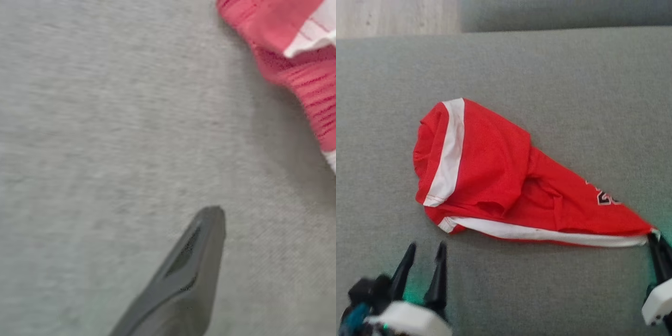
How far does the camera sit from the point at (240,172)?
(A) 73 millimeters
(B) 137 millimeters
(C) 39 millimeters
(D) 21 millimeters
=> (B) 137 millimeters
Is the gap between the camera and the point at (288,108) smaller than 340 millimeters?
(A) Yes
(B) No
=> (A) Yes
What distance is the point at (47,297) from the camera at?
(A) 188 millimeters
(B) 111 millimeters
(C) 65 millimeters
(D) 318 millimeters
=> (B) 111 millimeters
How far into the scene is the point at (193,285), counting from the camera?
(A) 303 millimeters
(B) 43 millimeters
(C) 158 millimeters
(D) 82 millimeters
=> (D) 82 millimeters
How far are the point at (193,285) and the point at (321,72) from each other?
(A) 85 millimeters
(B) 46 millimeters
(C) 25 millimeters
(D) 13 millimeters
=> (A) 85 millimeters
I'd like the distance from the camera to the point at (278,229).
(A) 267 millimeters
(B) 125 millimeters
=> (B) 125 millimeters
